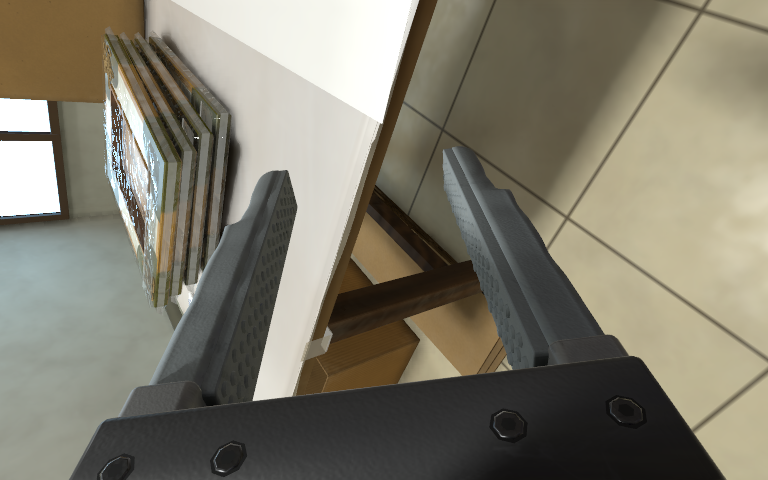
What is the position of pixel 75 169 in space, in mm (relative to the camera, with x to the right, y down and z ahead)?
(-2207, -504, 3080)

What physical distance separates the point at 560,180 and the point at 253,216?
0.702m

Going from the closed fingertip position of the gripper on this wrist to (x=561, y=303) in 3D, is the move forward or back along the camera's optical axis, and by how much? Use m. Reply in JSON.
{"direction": "back", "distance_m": 0.080}

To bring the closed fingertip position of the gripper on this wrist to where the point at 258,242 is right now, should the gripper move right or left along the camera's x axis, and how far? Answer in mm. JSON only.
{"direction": "left", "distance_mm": 29}

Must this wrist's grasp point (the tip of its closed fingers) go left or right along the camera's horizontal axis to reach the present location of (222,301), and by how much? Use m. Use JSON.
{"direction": "left", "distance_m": 0.031}

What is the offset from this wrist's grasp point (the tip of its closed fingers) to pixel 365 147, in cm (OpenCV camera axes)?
(-0.5, -3.3, 9.6)

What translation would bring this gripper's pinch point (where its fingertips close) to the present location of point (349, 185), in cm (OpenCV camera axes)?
(-1.6, -1.2, 11.1)

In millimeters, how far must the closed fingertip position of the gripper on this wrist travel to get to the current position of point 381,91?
92

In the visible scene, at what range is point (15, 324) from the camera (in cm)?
246.5

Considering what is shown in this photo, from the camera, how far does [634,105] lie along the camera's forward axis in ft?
2.084

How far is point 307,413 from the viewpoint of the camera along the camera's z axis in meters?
0.061

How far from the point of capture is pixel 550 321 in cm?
8.3

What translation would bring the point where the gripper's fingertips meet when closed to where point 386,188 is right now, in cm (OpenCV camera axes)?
(1.3, -10.7, 92.4)

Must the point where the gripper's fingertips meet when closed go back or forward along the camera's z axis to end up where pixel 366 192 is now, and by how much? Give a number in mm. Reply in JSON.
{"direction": "forward", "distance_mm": 130}

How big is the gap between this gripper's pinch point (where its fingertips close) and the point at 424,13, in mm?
123

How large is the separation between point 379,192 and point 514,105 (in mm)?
423

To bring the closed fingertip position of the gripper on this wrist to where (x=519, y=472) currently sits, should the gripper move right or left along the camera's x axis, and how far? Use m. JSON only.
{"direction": "right", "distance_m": 0.022}

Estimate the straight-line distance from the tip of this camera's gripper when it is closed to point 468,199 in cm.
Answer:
5.1

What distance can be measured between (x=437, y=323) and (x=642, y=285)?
44.2 cm

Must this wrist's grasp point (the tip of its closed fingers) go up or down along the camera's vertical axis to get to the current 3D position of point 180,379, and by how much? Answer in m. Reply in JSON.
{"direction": "down", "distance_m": 0.050}
